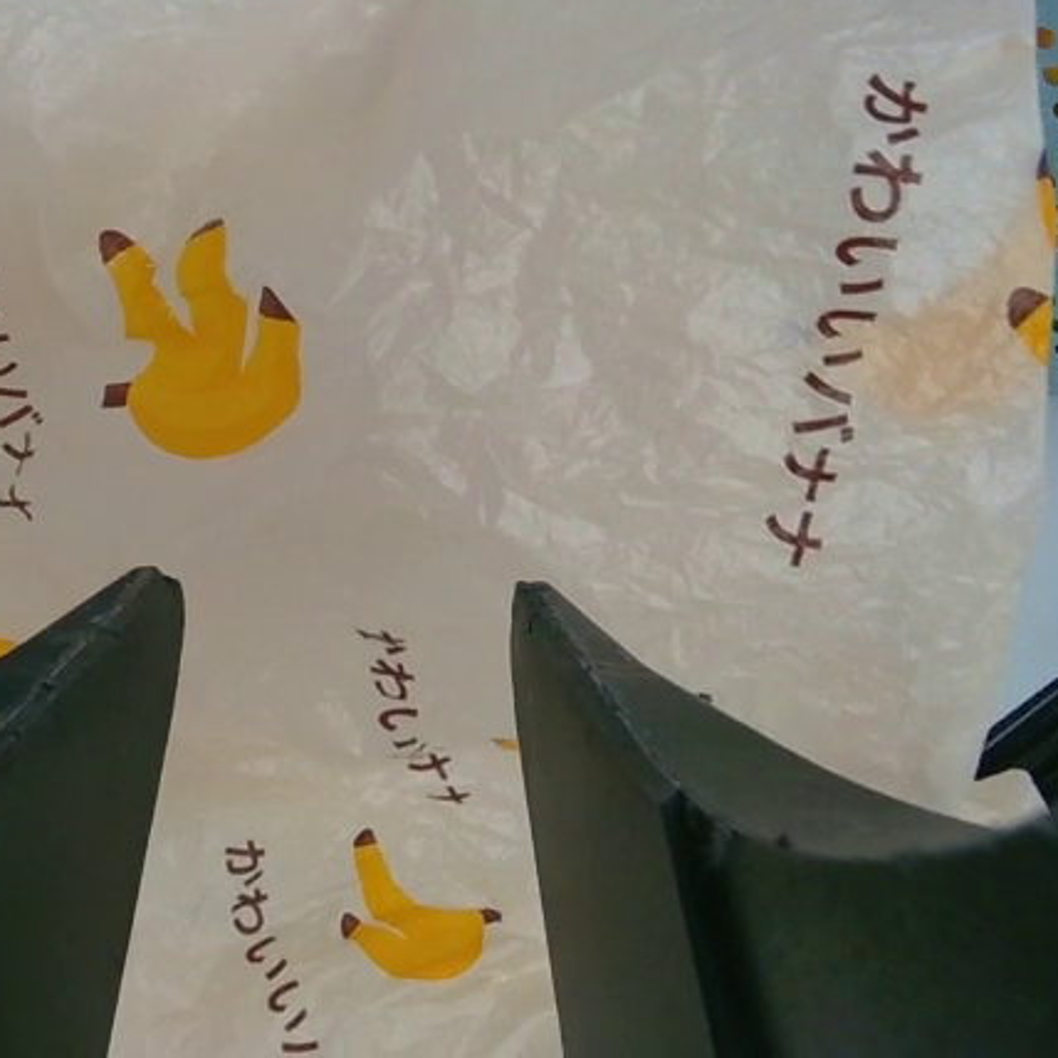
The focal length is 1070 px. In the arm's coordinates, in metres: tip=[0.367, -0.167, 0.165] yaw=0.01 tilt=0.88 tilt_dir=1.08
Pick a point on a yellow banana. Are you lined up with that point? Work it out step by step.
Yellow banana: at (211, 396)
Where the gripper would land, going straight down: (155, 508)
Error right in the picture ≈ 0.006 m
Error up in the picture ≈ 0.024 m
Picture right, in the arm's axes = (cos(yaw), sin(yaw)) = (cos(0.01), sin(0.01)) = (1.000, 0.010)
Picture up, in the arm's axes = (-sin(yaw), cos(yaw)) = (-0.010, 1.000)
Move = error right × picture right + error up × picture up = 0.006 × (1.000, 0.010) + 0.024 × (-0.010, 1.000) = (0.006, 0.024) m
Goal = tip + move = (0.367, -0.167) + (0.006, 0.024) = (0.373, -0.143) m
Distance to move = √(0.006² + 0.024²) = 0.025 m
Lined up (within 0.02 m)? 0.025 ≥ 0.02, so no
